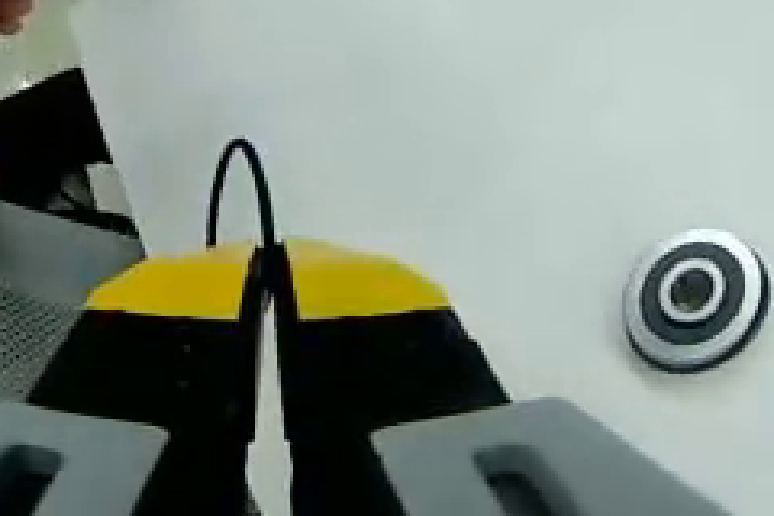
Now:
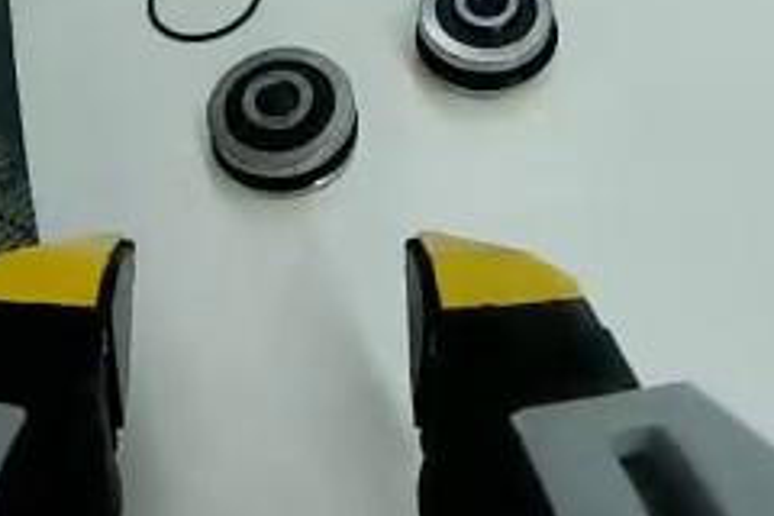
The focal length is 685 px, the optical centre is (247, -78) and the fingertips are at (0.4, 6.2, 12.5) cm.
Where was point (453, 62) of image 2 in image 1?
[675, 364]
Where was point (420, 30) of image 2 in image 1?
[632, 333]
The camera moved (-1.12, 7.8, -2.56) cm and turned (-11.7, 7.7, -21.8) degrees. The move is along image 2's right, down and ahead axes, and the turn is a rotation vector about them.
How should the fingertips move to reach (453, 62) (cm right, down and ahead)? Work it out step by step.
Match in image 1: (675, 364)
Lens distortion: too large to triangulate
Depth ~ 18.9 cm
Right of the camera ~ 5.9 cm
Down from the camera ~ 4.0 cm
Offset = (right, down, depth) - fingertips = (5.9, 4.0, 18.9) - (0.4, 6.2, 12.5) = (5.5, -2.2, 6.4) cm
If I closed now, would that point be between the fingertips? no
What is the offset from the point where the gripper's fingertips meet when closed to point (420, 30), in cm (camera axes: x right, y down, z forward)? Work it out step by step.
Match in image 1: (632, 333)
Lens distortion: too large to triangulate
Depth ~ 19.9 cm
Right of the camera ~ 5.2 cm
Down from the camera ~ 3.2 cm
Offset = (right, down, depth) - fingertips = (5.2, 3.2, 19.9) - (0.4, 6.2, 12.5) = (4.8, -3.0, 7.4) cm
If I closed now, would that point be between the fingertips? no
